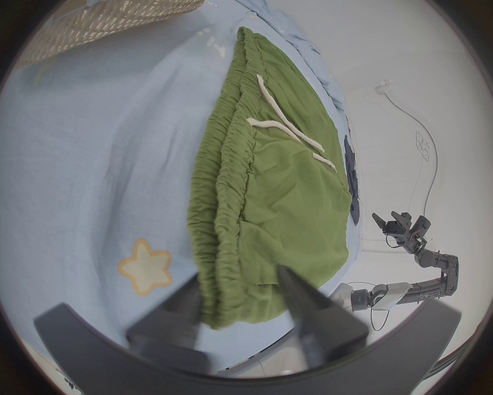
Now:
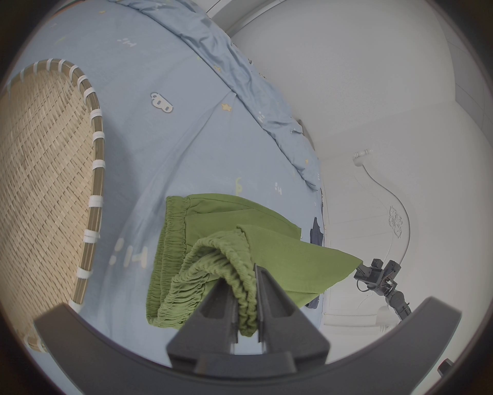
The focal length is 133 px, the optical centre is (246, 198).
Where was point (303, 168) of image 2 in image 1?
[328, 83]
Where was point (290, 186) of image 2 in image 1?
[319, 90]
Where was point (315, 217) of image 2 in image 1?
[345, 136]
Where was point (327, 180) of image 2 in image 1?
[351, 108]
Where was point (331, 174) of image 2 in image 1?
[354, 103]
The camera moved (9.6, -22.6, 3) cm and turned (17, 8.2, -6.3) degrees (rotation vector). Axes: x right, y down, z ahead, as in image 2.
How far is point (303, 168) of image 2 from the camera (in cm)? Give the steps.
Same point in image 1: (328, 83)
Lens distortion: too large to triangulate
Estimated depth ~ 68.1 cm
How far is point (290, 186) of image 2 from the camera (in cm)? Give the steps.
Same point in image 1: (319, 90)
Lens distortion: too large to triangulate
Estimated depth ~ 55.1 cm
